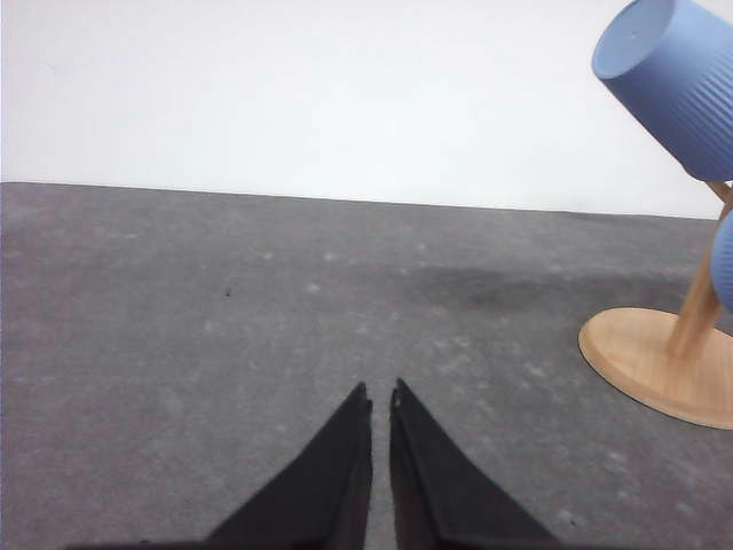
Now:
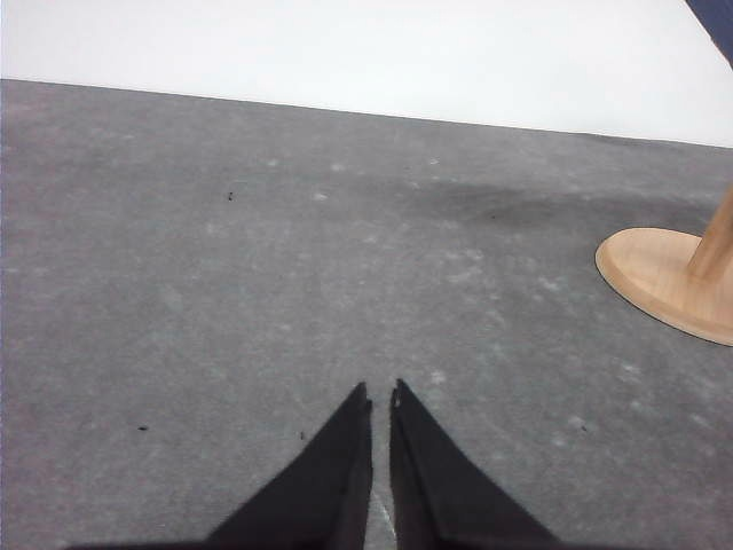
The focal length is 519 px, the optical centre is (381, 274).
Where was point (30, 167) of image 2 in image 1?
[38, 272]
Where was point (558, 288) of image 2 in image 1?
[544, 373]
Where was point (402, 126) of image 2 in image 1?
[391, 212]
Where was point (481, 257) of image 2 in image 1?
[469, 344]
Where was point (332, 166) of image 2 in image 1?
[325, 256]
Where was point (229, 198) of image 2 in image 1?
[227, 295]
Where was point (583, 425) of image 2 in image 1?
[572, 519]
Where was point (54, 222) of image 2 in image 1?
[60, 328]
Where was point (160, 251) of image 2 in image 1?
[161, 353]
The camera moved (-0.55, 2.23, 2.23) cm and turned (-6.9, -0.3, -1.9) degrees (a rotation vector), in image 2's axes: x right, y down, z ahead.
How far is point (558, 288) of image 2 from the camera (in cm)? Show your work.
Match in image 1: (544, 373)
Lens distortion: small
Without the rotation = (544, 373) rotated by (6.9, 0.3, 1.9) degrees = (542, 315)
Disparity in y = 315 - 288 = 27 px
Pixels from centre = 315 - 274 = 41 px
Depth = (focal length · move down - pixels from centre · move ahead) / disparity = (519 · 2.23 - 41 · 2.23) / 27 = (1157.37 - 91.43) / 27 = 1065.94 / 27 = 39.5 cm
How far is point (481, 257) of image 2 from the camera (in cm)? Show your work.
Match in image 1: (469, 344)
Lens distortion: small
Without the rotation = (469, 344) rotated by (6.9, 0.3, 1.9) degrees = (470, 284)
Disparity in y = 284 - 257 = 27 px
Pixels from centre = 284 - 274 = 10 px
Depth = (focal length · move down - pixels from centre · move ahead) / disparity = (519 · 2.23 - 10 · 2.23) / 27 = (1157.37 - 22.3) / 27 = 1135.07 / 27 = 42.0 cm
